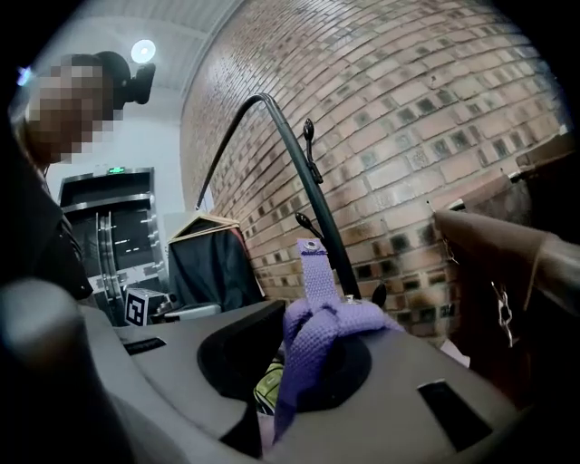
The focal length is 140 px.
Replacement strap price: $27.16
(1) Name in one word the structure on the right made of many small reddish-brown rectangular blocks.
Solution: Wall
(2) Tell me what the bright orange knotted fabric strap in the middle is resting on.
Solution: The knotted strap is purple, not orange; it rests on a grey surface with a black-rimmed opening.
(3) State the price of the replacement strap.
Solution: $27.16
(4) Could you tell me how far apart the dark garment located at (213, 262) and the surface at (357, 265) really are?
Solution: 28.3 in
(5) Depth reading at the surface at (357, 265)?
Solution: 16.0 in
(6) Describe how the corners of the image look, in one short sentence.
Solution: The corners are dark and rounded off by heavy vignetting.
